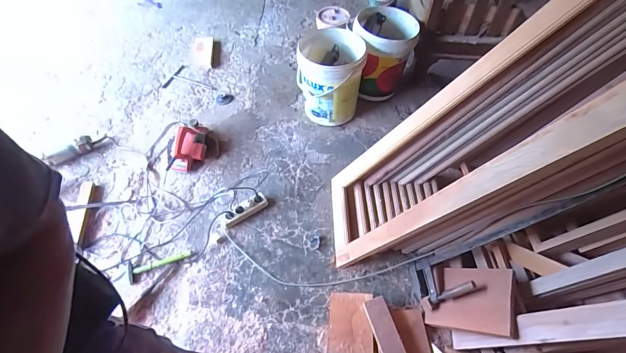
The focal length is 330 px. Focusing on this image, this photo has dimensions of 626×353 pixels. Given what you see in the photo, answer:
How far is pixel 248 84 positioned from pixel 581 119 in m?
1.553

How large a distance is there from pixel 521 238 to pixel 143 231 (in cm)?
142.7

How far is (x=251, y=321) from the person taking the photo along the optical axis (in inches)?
46.42

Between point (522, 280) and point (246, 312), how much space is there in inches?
37.67

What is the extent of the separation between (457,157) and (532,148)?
1.739 feet

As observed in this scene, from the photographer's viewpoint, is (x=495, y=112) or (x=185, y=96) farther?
(x=185, y=96)

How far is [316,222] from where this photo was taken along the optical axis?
4.580 ft

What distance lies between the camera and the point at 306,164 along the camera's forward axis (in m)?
1.562

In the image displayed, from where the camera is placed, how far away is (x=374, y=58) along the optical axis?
1523 mm

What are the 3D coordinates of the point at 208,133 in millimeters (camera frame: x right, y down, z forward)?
(-494, -206, 1593)

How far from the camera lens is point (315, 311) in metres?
1.201

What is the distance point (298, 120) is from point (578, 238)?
1219 millimetres

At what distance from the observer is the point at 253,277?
4.151 feet

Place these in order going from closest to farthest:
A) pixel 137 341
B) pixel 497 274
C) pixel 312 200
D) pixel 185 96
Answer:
pixel 137 341
pixel 497 274
pixel 312 200
pixel 185 96

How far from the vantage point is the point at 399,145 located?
1.195 m

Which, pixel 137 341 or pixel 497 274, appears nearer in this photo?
pixel 137 341

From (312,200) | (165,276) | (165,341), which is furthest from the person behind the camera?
(312,200)

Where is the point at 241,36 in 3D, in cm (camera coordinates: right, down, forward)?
(-44.3, -87.3, 206.9)

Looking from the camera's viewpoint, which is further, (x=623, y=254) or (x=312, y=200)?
(x=312, y=200)

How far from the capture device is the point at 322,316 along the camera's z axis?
3.904ft

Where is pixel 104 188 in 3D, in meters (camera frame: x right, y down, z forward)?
(-0.932, 0.050, 1.519)

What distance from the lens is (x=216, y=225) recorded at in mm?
1376

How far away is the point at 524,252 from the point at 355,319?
61.8 cm
